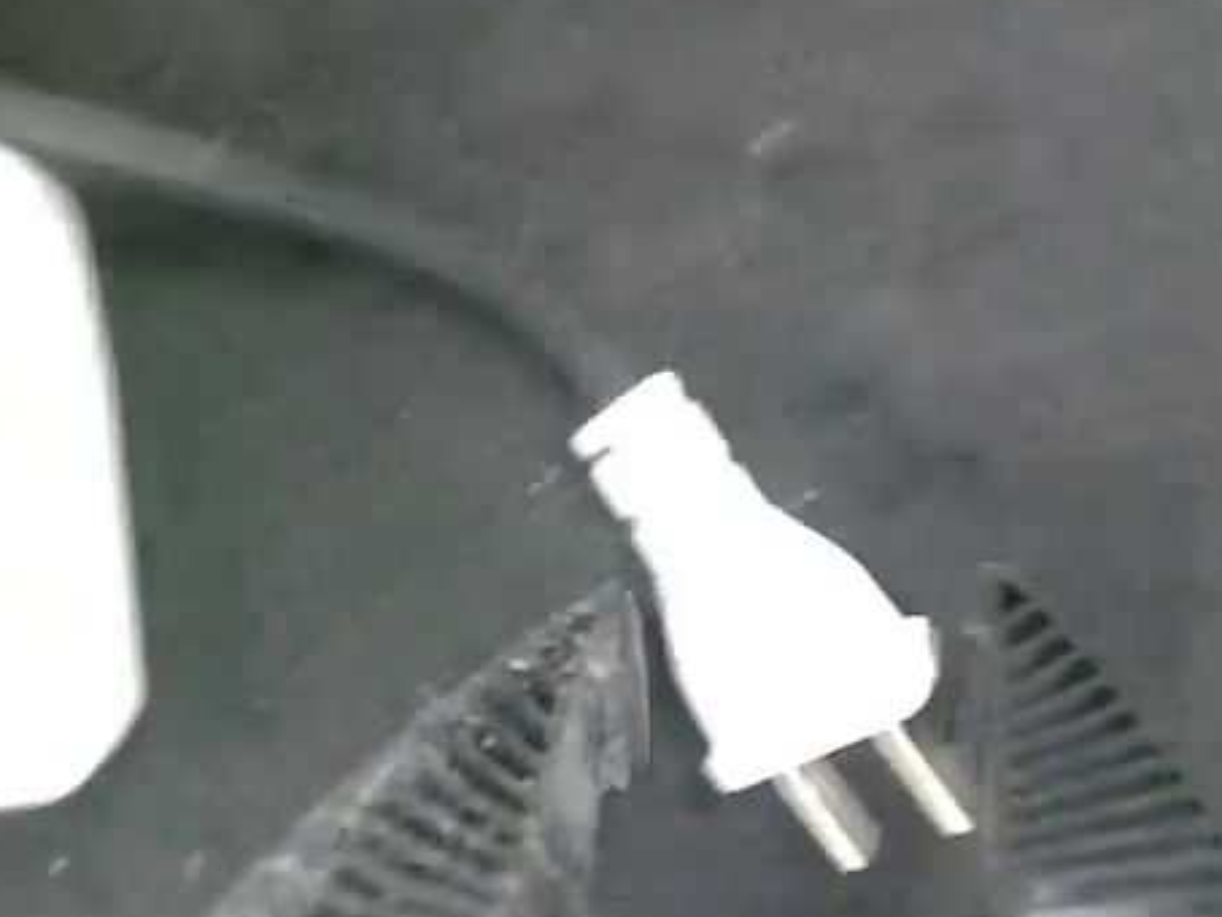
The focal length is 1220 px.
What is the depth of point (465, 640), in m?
0.119
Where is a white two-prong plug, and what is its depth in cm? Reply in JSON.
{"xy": [762, 621], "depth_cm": 12.0}
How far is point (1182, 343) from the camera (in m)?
0.140
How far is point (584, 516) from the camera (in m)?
0.122
